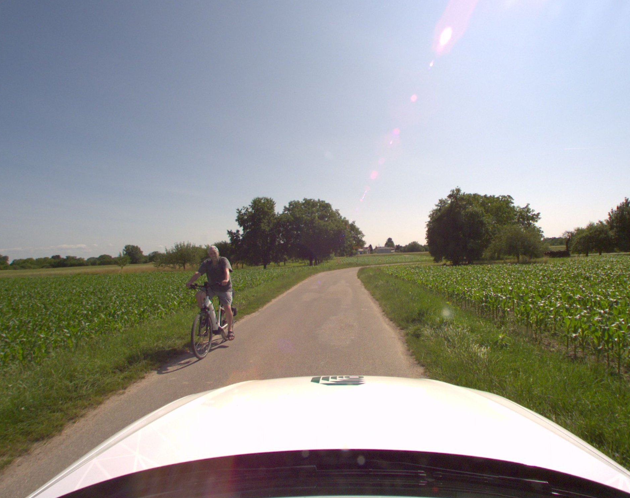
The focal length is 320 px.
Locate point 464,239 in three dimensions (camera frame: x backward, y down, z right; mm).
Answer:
(-39402, -1142, 18607)

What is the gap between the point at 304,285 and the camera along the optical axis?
17619mm

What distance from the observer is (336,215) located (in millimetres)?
59502

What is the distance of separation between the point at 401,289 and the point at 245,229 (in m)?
51.3

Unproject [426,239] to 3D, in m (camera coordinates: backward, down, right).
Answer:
(-42.72, -1.32, 14.94)

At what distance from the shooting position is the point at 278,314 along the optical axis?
881 centimetres

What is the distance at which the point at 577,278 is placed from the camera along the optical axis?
634 inches

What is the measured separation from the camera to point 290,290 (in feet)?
51.5

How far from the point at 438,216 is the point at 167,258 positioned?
152ft

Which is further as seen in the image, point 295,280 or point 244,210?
point 244,210

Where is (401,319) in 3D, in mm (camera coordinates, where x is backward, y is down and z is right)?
(-6877, 1519, 1880)

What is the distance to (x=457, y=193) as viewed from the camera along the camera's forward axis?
4034cm

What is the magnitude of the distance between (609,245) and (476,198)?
980 inches

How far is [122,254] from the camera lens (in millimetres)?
65016

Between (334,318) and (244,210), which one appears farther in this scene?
(244,210)

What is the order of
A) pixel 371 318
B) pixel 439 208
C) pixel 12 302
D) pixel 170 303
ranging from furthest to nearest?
pixel 439 208 → pixel 12 302 → pixel 170 303 → pixel 371 318

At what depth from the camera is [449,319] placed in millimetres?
5647

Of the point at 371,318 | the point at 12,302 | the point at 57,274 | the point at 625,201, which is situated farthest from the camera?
the point at 57,274

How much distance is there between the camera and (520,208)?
56494 mm

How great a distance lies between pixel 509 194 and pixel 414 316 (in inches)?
2437

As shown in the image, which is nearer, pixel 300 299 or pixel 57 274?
pixel 300 299

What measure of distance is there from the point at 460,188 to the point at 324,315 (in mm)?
38863

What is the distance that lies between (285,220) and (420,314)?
163 ft
